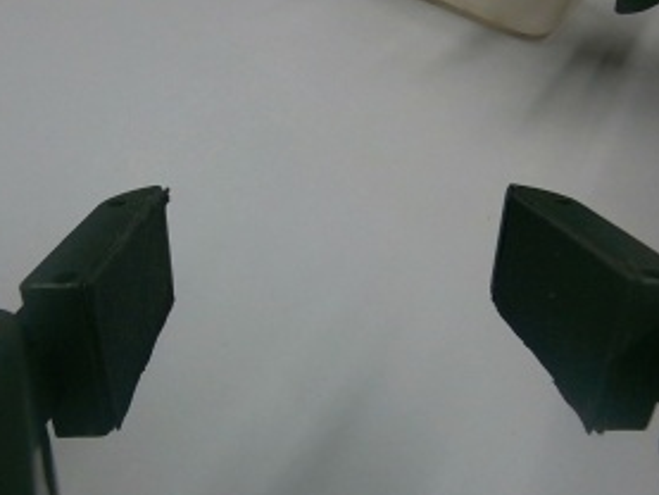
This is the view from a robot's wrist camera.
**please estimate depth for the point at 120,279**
approx. 8 centimeters

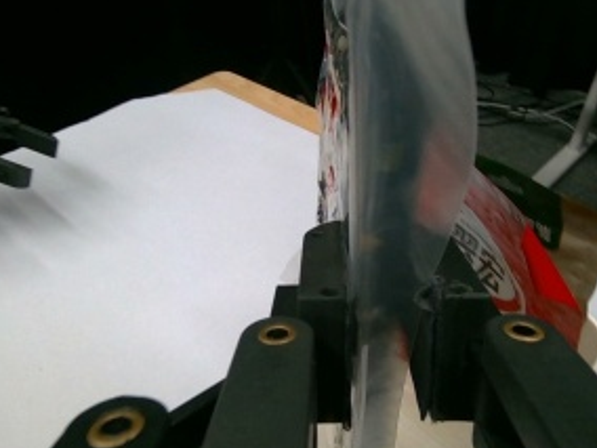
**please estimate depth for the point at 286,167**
approx. 57 centimeters

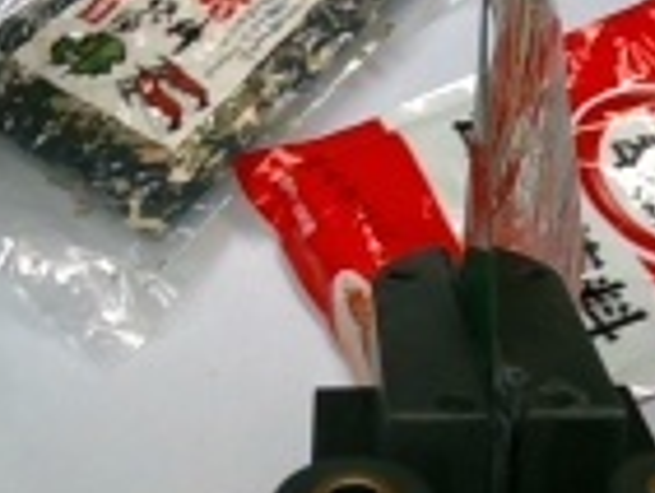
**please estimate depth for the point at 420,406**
approx. 8 centimeters

